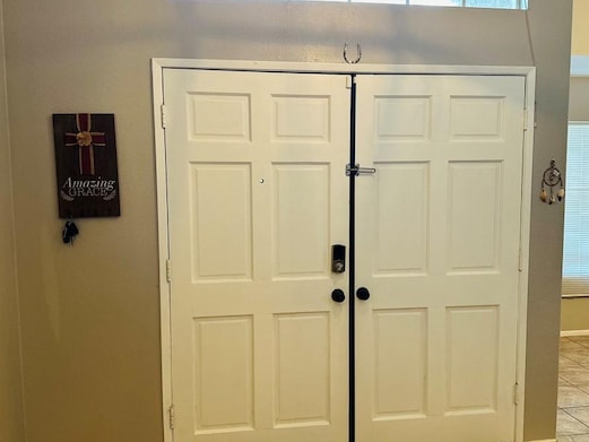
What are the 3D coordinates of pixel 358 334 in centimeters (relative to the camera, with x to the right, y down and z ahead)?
(33, 58, 258)

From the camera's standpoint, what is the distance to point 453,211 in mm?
2576

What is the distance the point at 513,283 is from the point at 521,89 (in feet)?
3.30

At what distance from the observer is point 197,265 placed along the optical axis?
2.44 metres

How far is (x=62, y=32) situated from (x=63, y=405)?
174 centimetres

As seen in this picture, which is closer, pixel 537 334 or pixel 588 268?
pixel 537 334

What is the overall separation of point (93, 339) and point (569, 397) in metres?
3.17

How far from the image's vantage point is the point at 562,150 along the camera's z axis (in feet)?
8.59

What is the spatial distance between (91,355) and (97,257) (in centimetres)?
48

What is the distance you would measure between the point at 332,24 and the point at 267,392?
1.85 metres

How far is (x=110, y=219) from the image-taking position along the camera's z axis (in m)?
2.36

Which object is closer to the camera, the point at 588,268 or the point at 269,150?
the point at 269,150

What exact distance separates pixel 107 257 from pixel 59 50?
97 cm

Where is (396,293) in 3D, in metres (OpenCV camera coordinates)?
(0.53, 0.38, 2.59)

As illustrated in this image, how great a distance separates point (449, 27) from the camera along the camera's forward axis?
8.15 feet

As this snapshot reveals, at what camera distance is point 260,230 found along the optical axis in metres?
2.45

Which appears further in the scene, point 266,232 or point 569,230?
point 569,230

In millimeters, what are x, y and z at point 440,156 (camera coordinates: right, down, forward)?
(742, -328, 2539)

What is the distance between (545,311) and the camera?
2.69m

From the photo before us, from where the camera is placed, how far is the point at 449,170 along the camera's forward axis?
8.38 ft

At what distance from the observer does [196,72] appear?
2.35 m
